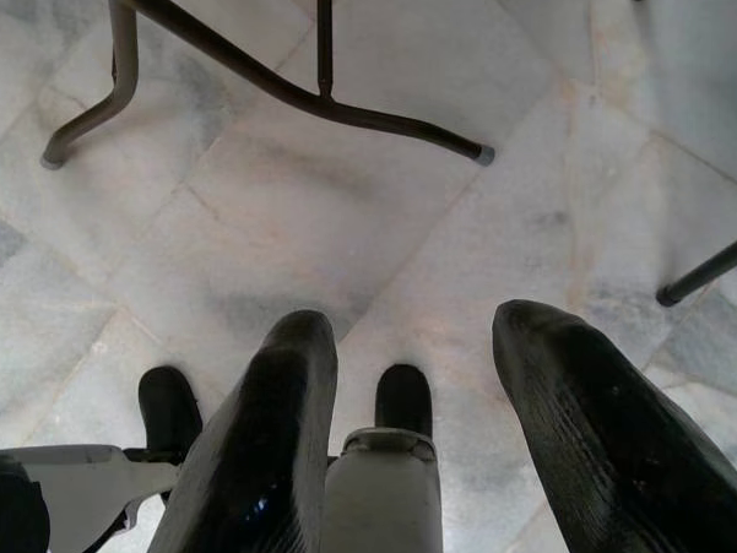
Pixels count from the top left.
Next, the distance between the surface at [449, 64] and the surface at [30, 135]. 62.9 cm
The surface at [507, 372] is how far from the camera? Roughly 9.7 cm from the viewpoint.
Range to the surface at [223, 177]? The camera is 69.5 cm from the surface at [223, 177].
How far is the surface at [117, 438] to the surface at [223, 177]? approx 38.2 cm
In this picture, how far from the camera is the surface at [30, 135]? Depth: 73.5 cm.
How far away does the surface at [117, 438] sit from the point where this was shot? Depth: 66.3 cm.
